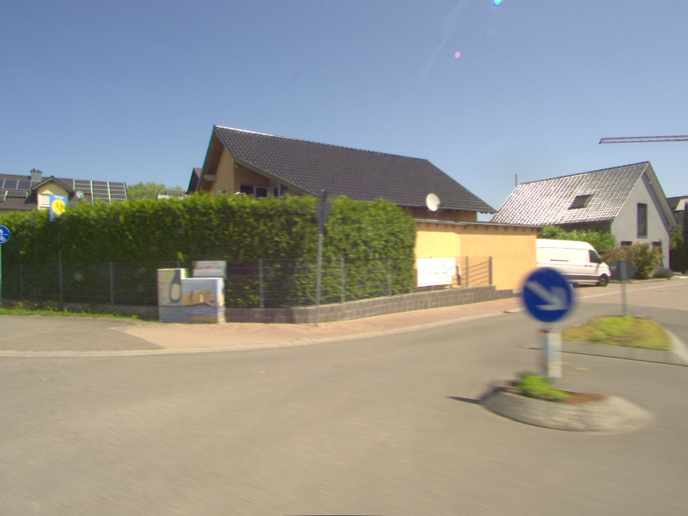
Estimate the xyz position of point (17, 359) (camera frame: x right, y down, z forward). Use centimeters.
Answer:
(-549, 165, 693)

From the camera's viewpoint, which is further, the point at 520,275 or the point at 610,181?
the point at 610,181

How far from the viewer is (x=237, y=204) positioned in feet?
37.0

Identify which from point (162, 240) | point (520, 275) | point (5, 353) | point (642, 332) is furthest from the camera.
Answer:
point (520, 275)

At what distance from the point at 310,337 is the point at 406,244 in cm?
618

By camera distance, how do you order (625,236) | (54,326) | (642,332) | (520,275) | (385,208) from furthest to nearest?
(625,236) → (520,275) → (385,208) → (54,326) → (642,332)

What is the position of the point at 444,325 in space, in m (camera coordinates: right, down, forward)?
(2.79, 1.81, 11.75)

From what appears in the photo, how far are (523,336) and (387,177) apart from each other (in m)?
16.1

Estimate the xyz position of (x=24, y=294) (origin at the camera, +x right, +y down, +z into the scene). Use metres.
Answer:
(-11.37, 1.24, 14.72)

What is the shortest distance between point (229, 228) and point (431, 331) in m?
5.89

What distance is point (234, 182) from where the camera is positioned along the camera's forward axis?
2168cm

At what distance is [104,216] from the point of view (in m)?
12.5

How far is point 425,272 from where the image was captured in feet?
50.9

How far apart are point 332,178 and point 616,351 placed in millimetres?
15832

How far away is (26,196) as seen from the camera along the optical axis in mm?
41898

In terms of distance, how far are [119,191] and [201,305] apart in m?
43.5

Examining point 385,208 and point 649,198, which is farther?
point 649,198

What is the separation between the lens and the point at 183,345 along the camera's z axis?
328 inches

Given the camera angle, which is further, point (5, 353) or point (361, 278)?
point (361, 278)

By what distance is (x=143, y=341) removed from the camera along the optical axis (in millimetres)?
8579

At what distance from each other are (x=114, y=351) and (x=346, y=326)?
547 cm

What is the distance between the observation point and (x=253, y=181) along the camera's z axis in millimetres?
22182

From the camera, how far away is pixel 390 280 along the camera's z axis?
14.0 metres
